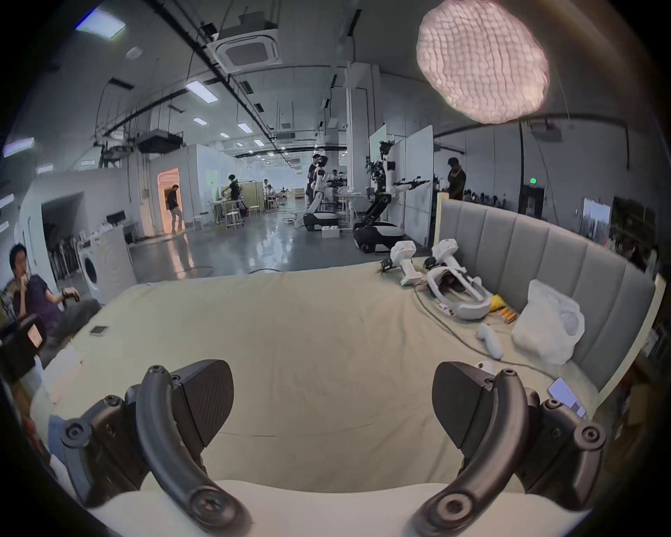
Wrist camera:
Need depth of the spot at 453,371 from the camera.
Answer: Looks like 0.08 m.
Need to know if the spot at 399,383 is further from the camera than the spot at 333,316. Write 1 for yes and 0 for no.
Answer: 0
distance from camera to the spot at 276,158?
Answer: Roughly 5.69 m.
